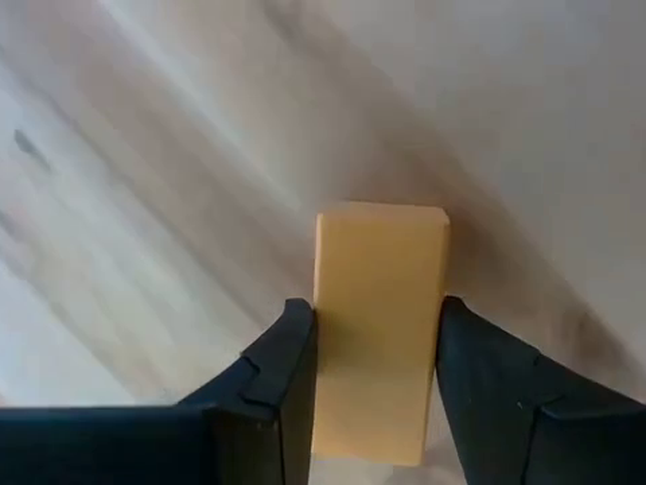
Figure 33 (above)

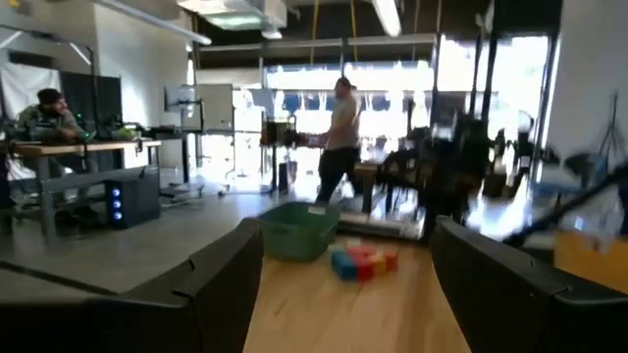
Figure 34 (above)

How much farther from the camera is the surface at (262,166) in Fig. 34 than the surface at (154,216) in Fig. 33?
391.1 cm
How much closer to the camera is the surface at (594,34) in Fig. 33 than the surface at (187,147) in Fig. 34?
410.9 cm
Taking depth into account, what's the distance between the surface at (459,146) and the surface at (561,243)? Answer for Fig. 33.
3.7 cm
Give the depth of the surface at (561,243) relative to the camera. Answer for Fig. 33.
11.4 cm
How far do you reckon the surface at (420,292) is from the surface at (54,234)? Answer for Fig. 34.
347.9 cm
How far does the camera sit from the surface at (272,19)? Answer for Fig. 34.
427.7 cm
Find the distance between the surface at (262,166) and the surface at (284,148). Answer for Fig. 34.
47.2 cm
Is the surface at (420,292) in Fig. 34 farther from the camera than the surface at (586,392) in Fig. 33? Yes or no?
Yes
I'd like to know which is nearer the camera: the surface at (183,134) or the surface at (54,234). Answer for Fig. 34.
The surface at (54,234)
